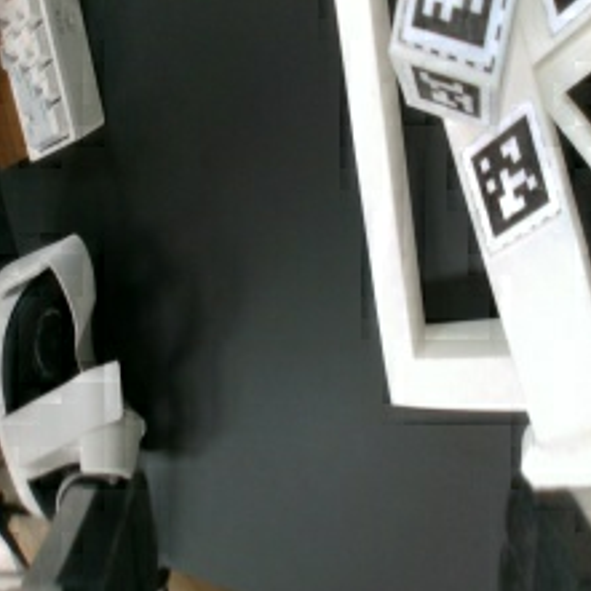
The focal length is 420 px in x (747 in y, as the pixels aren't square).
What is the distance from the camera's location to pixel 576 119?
15.0cm

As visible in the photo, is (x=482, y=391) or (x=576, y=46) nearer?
(x=576, y=46)

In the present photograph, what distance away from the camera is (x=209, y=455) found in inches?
17.61

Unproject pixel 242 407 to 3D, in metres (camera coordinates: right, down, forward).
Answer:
(-0.051, 0.061, 0.406)

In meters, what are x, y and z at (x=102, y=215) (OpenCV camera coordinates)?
(-0.200, -0.047, 0.443)

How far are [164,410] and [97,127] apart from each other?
179mm

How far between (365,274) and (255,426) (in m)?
0.152

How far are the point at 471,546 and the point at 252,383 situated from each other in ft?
0.645

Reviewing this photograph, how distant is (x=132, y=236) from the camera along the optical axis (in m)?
0.427

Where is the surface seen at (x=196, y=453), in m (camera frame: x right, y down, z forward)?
(-0.106, 0.096, 0.457)

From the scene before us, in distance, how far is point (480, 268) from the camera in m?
0.267

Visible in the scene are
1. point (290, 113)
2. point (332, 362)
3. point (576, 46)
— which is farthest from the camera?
point (332, 362)

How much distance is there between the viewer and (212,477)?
17.82 inches

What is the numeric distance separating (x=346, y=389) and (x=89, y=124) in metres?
0.274

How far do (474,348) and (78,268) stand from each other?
1.164 feet

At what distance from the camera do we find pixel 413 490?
13.03 inches

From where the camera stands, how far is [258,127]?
1.064 ft

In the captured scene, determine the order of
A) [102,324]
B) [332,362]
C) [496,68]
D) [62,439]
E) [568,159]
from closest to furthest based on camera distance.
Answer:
1. [496,68]
2. [568,159]
3. [332,362]
4. [62,439]
5. [102,324]

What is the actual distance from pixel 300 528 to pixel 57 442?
0.229 m

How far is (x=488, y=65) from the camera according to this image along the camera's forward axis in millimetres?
114

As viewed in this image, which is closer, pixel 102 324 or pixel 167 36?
pixel 167 36

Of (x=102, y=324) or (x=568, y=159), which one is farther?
(x=102, y=324)

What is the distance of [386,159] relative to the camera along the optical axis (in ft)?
0.815
